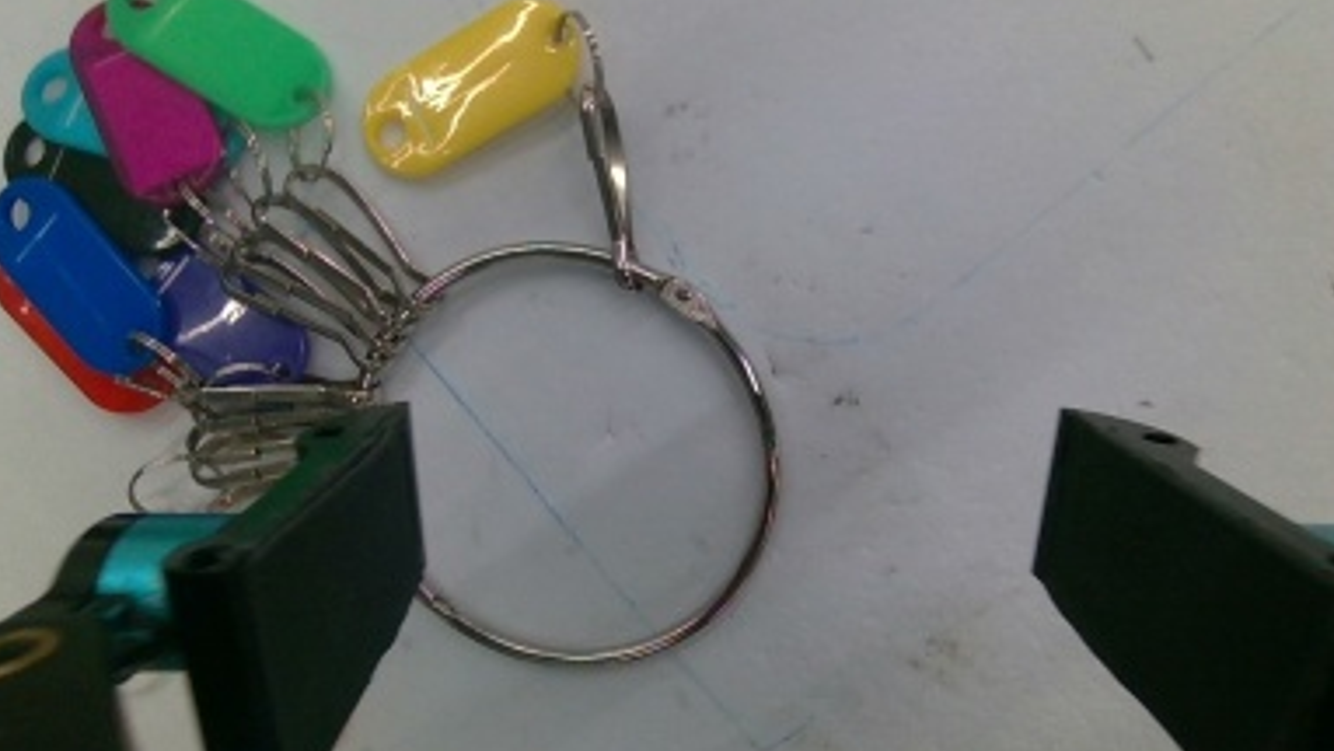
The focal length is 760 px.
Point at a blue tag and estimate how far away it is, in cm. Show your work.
Pixel: (89, 291)
Edges: (0, 193), (149, 360)
Span in pixels = √((149 - 0)² + (360 - 193)²) = 224 px
Real span ≈ 4.7 cm
Distance from the camera = focal length · real span / span in pixels = 760 · 4.7 / 224 = 15.9 cm
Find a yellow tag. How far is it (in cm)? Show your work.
Pixel: (497, 71)
Edges: (372, 149), (568, 27)
Span in pixels = √((568 - 372)² + (149 - 27)²) = 231 px
Real span ≈ 4.6 cm
Distance from the camera = focal length · real span / span in pixels = 760 · 4.6 / 231 = 15.1 cm
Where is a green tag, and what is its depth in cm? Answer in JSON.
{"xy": [228, 50], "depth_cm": 15.2}
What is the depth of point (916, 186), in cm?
14.7
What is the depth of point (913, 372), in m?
0.151
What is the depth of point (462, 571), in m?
0.164
